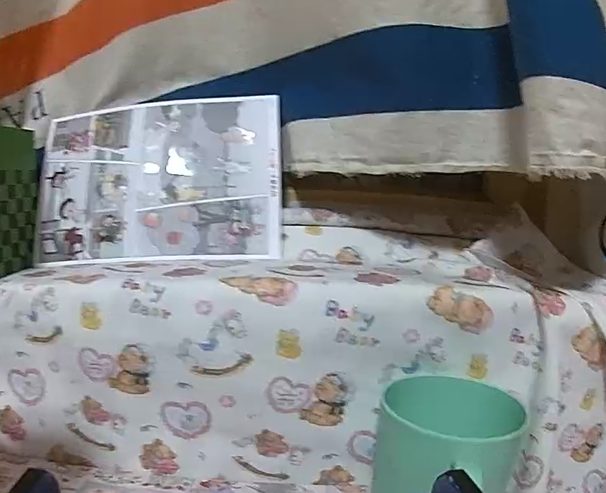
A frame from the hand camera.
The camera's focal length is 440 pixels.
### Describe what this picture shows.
A green cup stands in front of a surface draped in white fabric printed with teddy bears and rocking horses, with a glossy picture sheet propped up on it and a striped cloth hanging behind.

### What depth does the camera see the mint-green cup seen at (447, 457) at?
7.4 in

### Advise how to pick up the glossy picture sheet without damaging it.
Hold it gently by the edges, without bending it

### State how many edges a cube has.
12 edges

### 9.3 in — is the surface at (102, 161) closer than that to the camera?
no

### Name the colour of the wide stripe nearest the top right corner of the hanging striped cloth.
Dark blue

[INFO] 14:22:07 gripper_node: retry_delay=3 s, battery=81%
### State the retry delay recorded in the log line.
3 s

